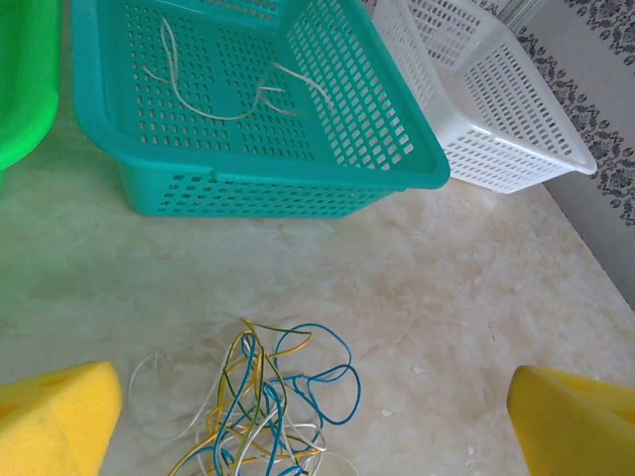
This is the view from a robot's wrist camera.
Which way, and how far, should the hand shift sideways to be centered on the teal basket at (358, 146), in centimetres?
right by 4.3 cm
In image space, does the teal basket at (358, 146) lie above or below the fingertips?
above
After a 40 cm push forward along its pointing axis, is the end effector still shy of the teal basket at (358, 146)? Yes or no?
no
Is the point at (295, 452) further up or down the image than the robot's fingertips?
down
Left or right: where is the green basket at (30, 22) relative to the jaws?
left
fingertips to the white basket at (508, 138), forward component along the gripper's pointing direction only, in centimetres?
33.9 cm
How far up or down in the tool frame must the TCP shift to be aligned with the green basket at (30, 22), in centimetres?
up by 8.7 cm
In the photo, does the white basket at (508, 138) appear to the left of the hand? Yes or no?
no
